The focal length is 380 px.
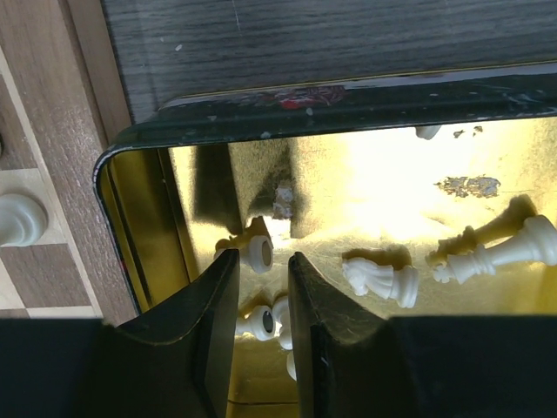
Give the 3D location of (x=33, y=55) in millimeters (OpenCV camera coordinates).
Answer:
(-73, -46, 110)

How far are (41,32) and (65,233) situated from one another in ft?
0.226

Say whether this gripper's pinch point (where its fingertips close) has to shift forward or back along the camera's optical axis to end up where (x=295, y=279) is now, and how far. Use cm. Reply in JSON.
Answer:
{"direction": "back", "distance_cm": 3.8}

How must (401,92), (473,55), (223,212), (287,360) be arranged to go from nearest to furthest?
1. (401,92)
2. (473,55)
3. (223,212)
4. (287,360)

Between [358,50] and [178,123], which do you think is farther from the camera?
[358,50]

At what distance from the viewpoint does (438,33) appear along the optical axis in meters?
0.127

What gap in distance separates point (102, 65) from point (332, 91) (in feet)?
0.251

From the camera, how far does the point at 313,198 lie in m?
0.153

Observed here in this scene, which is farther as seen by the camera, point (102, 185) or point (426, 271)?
point (426, 271)

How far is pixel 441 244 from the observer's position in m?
0.161

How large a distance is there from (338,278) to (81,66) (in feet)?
0.421

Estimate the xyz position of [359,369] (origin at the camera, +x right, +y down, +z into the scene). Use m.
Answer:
(0.010, 0.020, 0.047)

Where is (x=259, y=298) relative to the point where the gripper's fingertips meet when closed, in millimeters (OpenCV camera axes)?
(-2, 22, 29)

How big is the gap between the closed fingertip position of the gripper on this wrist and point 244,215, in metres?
0.020

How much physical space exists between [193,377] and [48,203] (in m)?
0.104

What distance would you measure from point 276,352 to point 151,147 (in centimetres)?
14.0

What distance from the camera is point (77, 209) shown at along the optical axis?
0.438 feet

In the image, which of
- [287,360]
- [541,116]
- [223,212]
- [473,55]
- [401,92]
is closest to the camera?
[541,116]

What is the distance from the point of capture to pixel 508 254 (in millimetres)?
148

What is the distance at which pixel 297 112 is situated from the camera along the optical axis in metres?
0.097

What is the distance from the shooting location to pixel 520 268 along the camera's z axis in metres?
0.165

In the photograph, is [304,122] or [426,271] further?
[426,271]

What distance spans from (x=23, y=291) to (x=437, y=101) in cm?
16.7

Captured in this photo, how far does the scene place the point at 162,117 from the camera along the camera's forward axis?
0.108 meters

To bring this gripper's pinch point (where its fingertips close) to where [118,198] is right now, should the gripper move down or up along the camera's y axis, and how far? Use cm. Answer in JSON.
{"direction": "up", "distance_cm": 2.3}

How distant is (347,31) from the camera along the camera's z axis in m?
0.128

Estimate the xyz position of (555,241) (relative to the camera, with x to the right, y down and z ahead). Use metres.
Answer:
(0.101, 0.012, 0.138)
